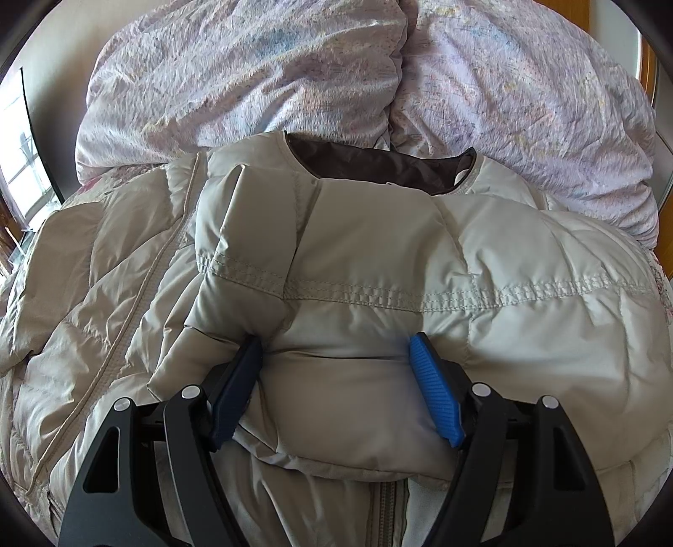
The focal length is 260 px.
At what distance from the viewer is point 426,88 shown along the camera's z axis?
233 millimetres

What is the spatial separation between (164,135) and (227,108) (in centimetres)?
10.5

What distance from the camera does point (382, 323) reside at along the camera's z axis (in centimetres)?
11.2

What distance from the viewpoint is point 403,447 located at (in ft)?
0.264

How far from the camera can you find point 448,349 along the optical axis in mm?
110

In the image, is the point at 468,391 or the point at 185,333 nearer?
the point at 468,391

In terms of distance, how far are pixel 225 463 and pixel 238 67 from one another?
0.369 metres

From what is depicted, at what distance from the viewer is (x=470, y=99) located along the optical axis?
0.697 feet

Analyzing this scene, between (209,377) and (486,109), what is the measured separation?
1.103ft

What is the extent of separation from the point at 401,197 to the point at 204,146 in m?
0.282

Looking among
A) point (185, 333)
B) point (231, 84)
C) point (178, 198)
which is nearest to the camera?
point (185, 333)

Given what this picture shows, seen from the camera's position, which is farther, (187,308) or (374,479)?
(187,308)

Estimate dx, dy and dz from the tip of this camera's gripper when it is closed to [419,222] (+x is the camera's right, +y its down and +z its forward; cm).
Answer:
(4.5, -6.4, 0.4)

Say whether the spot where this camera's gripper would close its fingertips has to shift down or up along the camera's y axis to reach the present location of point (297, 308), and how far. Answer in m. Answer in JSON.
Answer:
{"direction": "up", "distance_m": 0.021}

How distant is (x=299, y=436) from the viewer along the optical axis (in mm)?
84

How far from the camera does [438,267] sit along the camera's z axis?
0.125 metres

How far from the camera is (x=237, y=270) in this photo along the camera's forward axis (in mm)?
101

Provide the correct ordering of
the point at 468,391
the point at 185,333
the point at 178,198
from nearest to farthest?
the point at 468,391 → the point at 185,333 → the point at 178,198

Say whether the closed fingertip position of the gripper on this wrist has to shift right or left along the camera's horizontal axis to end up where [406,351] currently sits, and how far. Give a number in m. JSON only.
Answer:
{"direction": "right", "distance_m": 0.032}

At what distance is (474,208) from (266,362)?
0.152 m

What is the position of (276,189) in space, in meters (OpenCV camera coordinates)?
(-0.028, -0.040, 0.118)

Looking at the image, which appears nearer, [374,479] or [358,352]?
[374,479]

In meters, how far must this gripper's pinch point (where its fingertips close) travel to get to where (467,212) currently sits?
0.113

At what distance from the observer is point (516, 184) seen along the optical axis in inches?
7.73

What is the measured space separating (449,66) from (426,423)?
0.337 metres

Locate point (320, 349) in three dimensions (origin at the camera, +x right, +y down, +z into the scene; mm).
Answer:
(-7, 34, 111)

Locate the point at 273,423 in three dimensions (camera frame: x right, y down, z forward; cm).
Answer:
(-2.5, 6.0, 8.9)
